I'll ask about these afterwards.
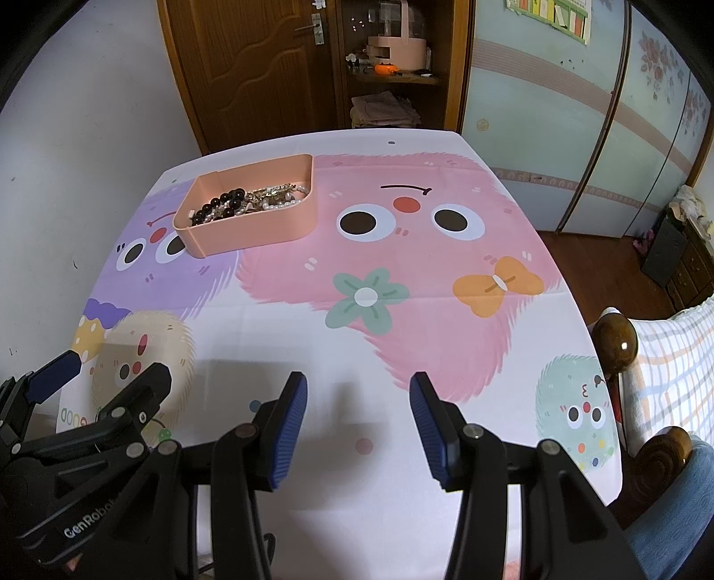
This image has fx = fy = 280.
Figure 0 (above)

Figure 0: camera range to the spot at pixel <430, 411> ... 8.5cm.
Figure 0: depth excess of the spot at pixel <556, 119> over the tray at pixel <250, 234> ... 39.1cm.
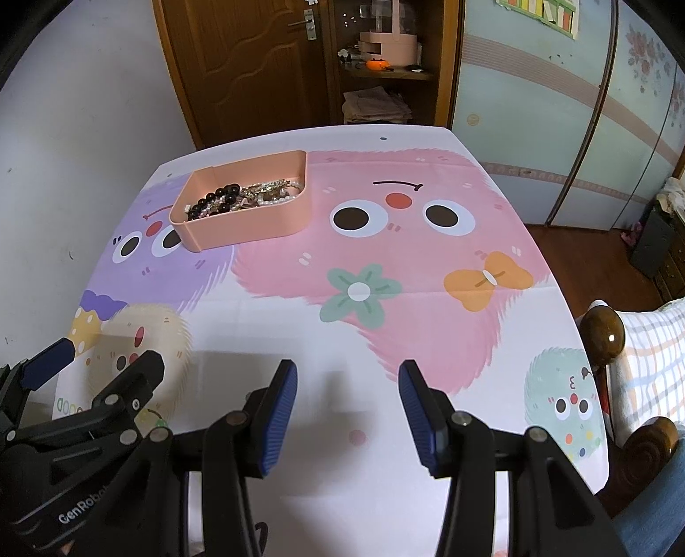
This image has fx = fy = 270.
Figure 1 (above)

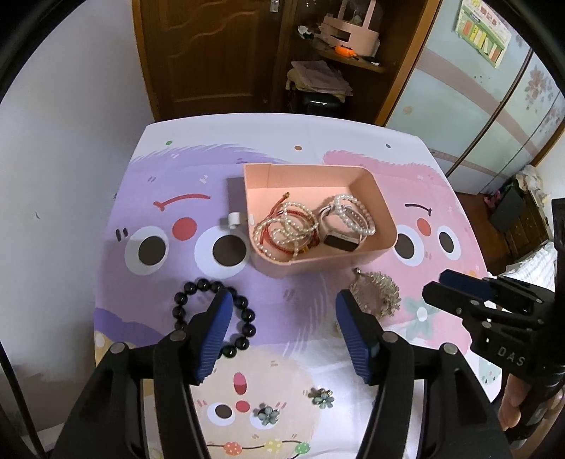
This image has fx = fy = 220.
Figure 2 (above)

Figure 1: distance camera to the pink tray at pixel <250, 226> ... 28.4cm.
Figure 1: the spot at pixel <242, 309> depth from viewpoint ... 24.8cm.
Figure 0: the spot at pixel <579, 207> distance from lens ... 105.4cm.
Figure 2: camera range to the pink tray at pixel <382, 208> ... 26.2cm.
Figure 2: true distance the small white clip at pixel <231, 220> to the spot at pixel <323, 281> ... 12.6cm.
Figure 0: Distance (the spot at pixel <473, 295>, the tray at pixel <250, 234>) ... 24.0cm.
